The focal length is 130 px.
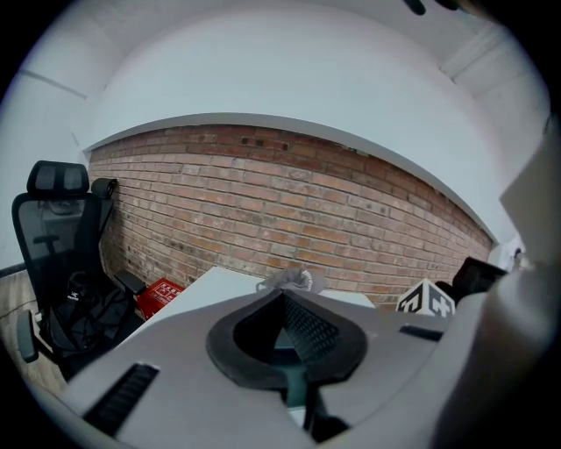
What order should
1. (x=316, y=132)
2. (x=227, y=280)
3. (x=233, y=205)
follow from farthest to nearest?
(x=233, y=205) > (x=227, y=280) > (x=316, y=132)

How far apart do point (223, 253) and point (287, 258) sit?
1.047 feet

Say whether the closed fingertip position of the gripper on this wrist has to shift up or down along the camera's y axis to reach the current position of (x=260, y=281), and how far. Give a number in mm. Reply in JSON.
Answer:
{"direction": "down", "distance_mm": 216}

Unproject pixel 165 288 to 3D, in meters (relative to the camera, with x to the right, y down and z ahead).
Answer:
(-0.684, 0.378, 0.592)

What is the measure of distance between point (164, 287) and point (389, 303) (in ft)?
4.530

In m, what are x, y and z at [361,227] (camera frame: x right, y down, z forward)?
(0.386, 0.015, 0.576)

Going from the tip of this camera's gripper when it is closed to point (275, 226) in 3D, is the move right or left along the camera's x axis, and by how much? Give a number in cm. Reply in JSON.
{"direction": "left", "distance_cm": 3.1}

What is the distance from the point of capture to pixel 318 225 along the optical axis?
1.916 ft

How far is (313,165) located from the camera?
0.555m

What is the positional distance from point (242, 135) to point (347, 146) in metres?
0.486

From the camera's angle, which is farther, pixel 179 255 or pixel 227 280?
pixel 179 255

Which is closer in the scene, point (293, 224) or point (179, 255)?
point (293, 224)

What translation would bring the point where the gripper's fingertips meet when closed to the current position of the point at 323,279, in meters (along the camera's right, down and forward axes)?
(0.183, 0.190, 0.438)

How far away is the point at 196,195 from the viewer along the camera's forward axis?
0.594 m

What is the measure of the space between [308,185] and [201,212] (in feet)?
1.754

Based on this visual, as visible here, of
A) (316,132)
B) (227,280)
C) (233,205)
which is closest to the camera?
(316,132)

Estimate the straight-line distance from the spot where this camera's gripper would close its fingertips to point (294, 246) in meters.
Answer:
0.494

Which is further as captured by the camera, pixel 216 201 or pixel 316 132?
pixel 216 201

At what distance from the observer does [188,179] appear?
1.927 feet

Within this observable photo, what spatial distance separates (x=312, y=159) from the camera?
552 millimetres

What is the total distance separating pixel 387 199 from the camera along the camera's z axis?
0.555 meters

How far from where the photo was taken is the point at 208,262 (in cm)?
62.8

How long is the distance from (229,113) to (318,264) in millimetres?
765

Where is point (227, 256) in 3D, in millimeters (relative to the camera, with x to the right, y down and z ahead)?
(-263, 158, 618)

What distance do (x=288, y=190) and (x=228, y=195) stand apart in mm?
281

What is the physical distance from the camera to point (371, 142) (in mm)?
406

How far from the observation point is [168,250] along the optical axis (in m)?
0.636
